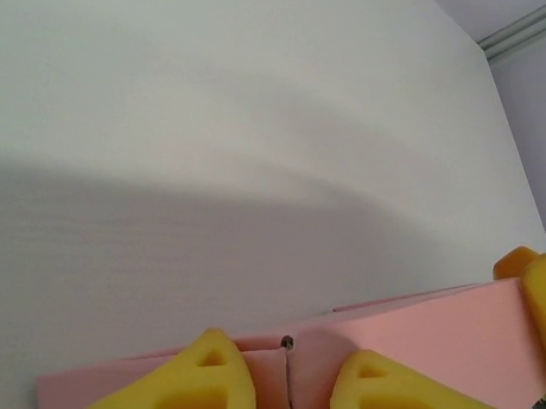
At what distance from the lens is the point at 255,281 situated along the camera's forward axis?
22.7 centimetres

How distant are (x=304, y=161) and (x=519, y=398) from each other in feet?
0.580

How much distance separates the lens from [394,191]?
36.3 cm

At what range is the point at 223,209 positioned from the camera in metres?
0.227

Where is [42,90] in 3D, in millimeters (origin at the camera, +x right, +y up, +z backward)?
(-87, 43, -179)

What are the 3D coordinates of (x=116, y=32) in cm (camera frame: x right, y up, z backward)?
(-7.1, 7.9, -21.5)

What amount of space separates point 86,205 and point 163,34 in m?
0.105

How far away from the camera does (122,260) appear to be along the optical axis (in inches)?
7.12

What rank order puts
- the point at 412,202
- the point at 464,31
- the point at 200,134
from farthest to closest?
the point at 464,31, the point at 412,202, the point at 200,134

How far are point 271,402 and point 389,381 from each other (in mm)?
22

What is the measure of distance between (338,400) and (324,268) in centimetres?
20.0

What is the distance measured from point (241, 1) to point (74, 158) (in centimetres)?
17.2

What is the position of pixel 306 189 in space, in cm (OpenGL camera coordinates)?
(2.1, 0.9, -28.1)

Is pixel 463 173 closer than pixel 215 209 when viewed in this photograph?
No

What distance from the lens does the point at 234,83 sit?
264mm

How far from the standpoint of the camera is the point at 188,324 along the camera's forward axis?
19.2cm

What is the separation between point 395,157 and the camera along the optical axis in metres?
0.386

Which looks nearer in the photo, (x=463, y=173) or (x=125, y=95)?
(x=125, y=95)

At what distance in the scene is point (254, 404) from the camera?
0.070 meters

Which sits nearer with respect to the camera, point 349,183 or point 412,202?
point 349,183

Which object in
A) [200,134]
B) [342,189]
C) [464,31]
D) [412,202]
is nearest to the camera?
[200,134]

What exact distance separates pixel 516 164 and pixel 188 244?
64.0cm

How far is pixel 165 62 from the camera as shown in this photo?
0.758 ft
